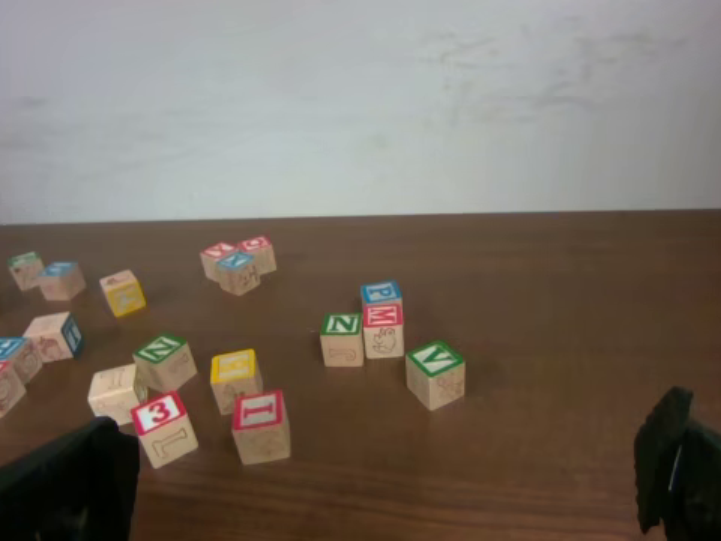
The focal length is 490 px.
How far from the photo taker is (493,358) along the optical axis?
1.220 feet

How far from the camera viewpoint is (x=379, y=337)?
1.229 ft

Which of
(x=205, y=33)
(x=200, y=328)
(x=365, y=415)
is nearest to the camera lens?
(x=365, y=415)

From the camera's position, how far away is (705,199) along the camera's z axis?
0.562 meters

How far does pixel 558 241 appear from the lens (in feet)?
1.740

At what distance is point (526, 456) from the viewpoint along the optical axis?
29.3 centimetres

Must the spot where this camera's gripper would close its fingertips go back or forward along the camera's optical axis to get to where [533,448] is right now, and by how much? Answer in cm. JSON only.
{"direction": "forward", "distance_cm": 20.2}

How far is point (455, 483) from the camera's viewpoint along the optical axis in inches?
11.06

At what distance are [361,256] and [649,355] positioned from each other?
291 millimetres

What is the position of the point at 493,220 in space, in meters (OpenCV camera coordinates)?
(0.162, -0.061, 0.592)

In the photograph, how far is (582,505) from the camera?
26.2 centimetres

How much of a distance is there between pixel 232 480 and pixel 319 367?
0.359 ft

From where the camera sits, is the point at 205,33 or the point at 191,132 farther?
the point at 191,132

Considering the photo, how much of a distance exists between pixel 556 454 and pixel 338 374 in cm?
16.0

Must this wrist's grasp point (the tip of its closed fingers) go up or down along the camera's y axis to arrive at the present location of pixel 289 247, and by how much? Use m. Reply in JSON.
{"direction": "up", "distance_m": 0.062}

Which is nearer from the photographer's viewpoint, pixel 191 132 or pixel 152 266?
pixel 152 266

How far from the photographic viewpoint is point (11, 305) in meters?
0.514

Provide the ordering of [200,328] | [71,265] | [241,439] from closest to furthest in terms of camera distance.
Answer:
[241,439] → [200,328] → [71,265]

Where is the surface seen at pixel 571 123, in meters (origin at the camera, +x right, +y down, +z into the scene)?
(0.237, -0.165, 0.545)

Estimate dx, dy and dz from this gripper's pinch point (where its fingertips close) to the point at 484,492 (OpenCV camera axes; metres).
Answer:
(0.070, 0.091, 0.180)

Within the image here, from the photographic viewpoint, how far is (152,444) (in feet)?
0.989

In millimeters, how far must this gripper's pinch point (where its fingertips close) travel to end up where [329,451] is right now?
230

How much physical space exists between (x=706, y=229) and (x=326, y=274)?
41.5cm

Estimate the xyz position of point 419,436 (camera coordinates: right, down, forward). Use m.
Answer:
(0.038, 0.107, 0.313)

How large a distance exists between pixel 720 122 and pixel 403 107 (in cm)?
34.4

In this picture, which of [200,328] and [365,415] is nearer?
[365,415]

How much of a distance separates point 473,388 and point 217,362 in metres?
0.184
